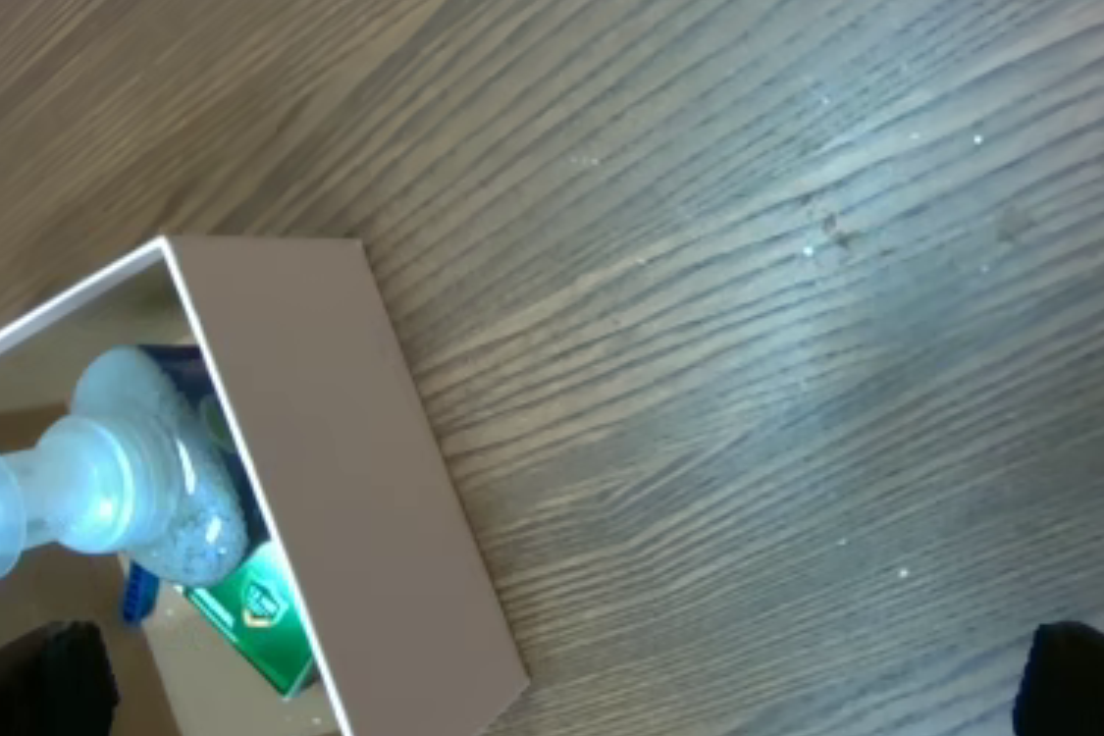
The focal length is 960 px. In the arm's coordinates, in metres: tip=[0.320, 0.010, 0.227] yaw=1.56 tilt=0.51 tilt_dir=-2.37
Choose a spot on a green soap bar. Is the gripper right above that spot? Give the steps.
Green soap bar: pixel (248, 607)
Spot straight below the gripper: (818, 386)
Offset right in the picture ≈ -0.212 m
Offset up in the picture ≈ -0.097 m
Picture right, in the arm's axes = (cos(yaw), sin(yaw)) = (cos(1.56), sin(1.56)) = (0.011, 1.000)
Picture up, in the arm's axes = (-sin(yaw), cos(yaw)) = (-1.000, 0.011)
Move = offset right × picture right + offset up × picture up = -0.212 × (0.011, 1.000) + (-0.097) × (-1.000, 0.011) = (0.095, -0.213) m
New position = tip + move = (0.320, 0.010) + (0.095, -0.213) = (0.415, -0.203) m
Length of the move = √(0.095² + (-0.213)²) = 0.233 m
Lined up (within 0.02 m)? 0.233 ≥ 0.02, so no
